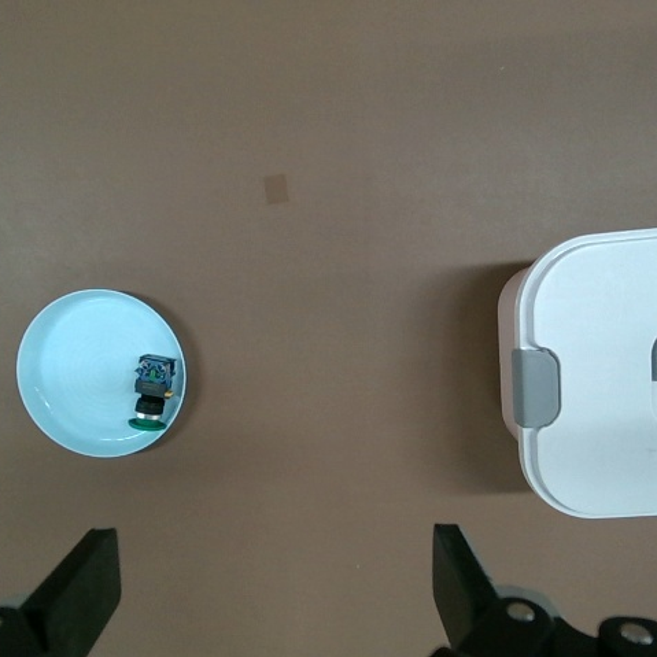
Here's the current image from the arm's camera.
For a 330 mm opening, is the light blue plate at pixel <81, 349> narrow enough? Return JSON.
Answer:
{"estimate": true}
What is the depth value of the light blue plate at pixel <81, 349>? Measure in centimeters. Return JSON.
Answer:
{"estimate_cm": 58.6}
